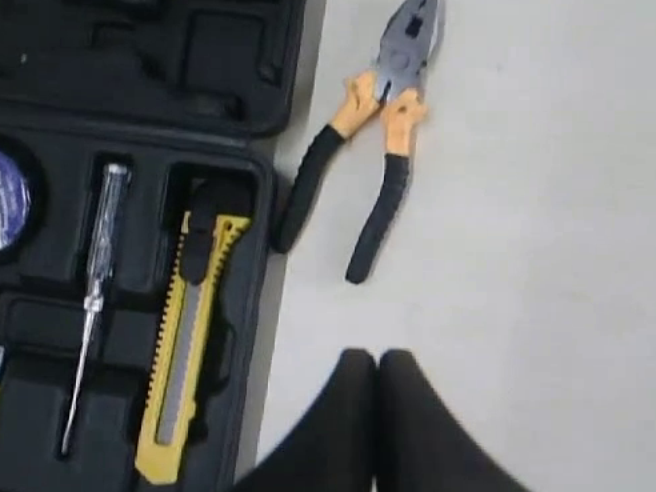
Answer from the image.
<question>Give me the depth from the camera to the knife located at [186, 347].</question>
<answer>329 mm</answer>
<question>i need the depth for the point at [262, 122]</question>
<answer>331 mm</answer>
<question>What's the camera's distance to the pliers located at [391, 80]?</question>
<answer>327 mm</answer>
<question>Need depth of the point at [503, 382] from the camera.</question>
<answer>326 mm</answer>
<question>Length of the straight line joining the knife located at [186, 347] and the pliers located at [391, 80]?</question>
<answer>167 mm</answer>
